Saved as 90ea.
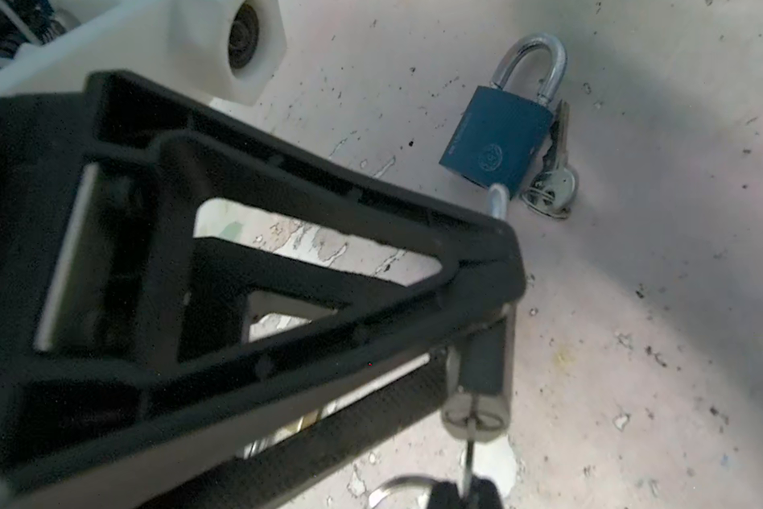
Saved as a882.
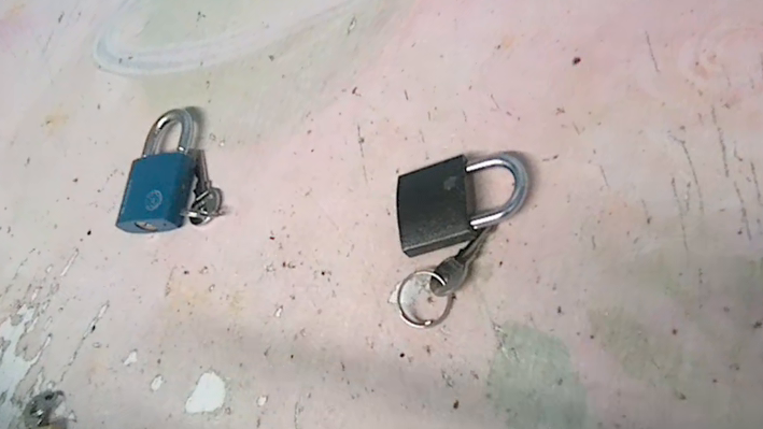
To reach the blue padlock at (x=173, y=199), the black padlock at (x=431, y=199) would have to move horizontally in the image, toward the left.
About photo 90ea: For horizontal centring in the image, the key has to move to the left.
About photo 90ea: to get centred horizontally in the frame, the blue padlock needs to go left.
